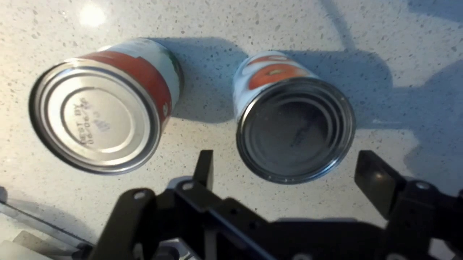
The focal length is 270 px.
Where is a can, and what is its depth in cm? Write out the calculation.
Pixel: (294, 116)
Endpoints: (252, 171), (315, 74)
Span in the image = √((315 - 252)² + (171 - 74)²) = 116 px
Physical span ≈ 7.2 cm
Distance = focal length × physical span / span in the image = 270 × 7.2 / 116 = 16.8 cm
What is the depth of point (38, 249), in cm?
34.3
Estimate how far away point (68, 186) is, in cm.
30.8
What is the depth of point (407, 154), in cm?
30.7
